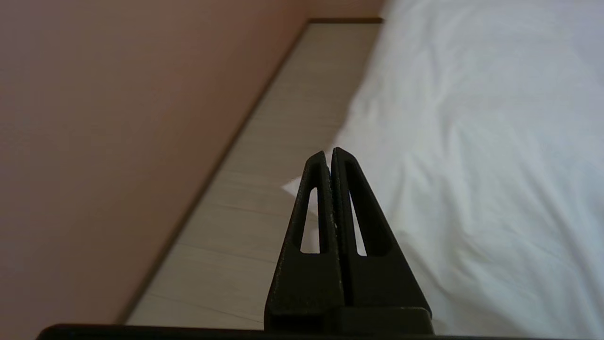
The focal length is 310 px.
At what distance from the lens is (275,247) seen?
1.114 meters

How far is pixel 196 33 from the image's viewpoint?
1.195 metres

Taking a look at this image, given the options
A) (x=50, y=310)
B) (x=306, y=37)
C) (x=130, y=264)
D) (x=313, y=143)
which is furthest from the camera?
(x=306, y=37)

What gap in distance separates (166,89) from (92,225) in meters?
0.498

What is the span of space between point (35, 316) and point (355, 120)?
872 millimetres

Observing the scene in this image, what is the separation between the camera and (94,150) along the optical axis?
2.703ft

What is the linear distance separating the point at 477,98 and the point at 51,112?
3.048 feet

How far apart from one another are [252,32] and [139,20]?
30.38 inches

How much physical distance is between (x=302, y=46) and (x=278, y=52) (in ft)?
1.036

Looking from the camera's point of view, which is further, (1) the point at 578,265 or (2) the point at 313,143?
(2) the point at 313,143

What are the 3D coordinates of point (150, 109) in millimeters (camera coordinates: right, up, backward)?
(-506, 203, -1006)

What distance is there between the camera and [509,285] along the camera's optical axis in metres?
0.473

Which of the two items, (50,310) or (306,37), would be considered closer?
(50,310)

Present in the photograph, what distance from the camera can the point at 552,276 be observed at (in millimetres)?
453

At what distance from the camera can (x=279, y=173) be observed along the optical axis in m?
1.367

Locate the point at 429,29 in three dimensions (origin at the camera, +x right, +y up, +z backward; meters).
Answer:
(0.337, 0.386, -0.833)

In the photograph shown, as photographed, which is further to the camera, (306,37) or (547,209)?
(306,37)

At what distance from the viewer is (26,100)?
2.173 ft

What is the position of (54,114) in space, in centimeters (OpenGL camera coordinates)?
(-59.1, 13.4, -71.9)

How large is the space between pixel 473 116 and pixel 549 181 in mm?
157

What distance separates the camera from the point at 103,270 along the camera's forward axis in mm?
884

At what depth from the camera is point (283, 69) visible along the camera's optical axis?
200.9cm

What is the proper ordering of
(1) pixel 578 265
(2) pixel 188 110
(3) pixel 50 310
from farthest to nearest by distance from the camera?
(2) pixel 188 110 > (3) pixel 50 310 > (1) pixel 578 265
